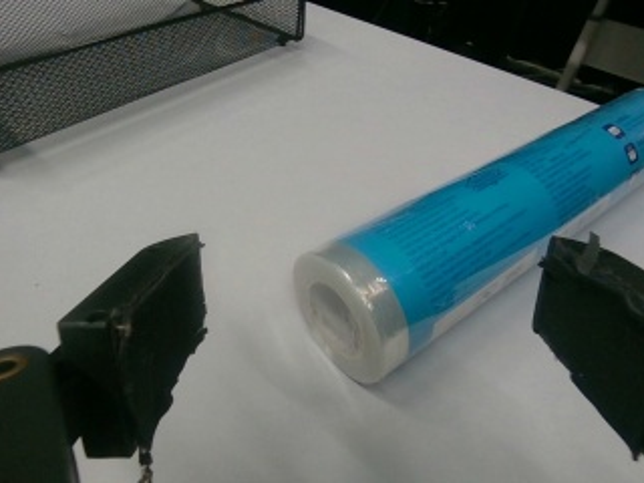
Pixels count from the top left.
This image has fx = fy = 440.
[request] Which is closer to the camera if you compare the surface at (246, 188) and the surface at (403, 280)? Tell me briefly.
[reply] It looks like the surface at (403, 280) is nearer.
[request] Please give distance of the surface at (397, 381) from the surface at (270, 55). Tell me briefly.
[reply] ~0.351 metres
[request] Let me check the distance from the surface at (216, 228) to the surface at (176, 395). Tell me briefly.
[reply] approx 0.102 metres
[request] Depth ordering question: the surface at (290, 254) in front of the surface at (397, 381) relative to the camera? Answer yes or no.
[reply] No
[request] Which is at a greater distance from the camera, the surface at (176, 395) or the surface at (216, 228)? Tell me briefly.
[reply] the surface at (216, 228)
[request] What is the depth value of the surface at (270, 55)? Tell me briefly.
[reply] It's roughly 0.431 metres from the lens.
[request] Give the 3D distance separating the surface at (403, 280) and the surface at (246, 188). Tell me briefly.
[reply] About 0.149 metres apart.
